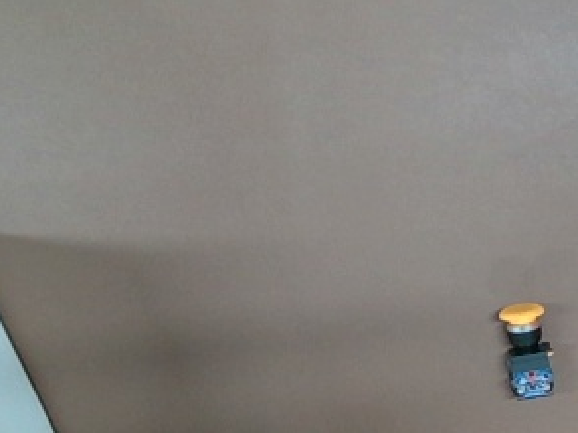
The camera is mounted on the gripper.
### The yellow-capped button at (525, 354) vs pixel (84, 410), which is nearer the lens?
the yellow-capped button at (525, 354)

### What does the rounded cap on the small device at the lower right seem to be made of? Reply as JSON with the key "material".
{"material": "plastic"}

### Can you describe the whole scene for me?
A plain brownish-grey surface fills almost the entire view, with a soft shadow across its lower part. Near the lower right lies a small push-button switch with a yellow-orange mushroom-shaped cap and a dark and blue body. A pale surface with a dark edge shows in the lower left corner.

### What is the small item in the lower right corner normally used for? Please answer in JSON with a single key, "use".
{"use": "being pressed by hand to switch a machine or circuit on or off"}

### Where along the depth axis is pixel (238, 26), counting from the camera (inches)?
~26.4 inches

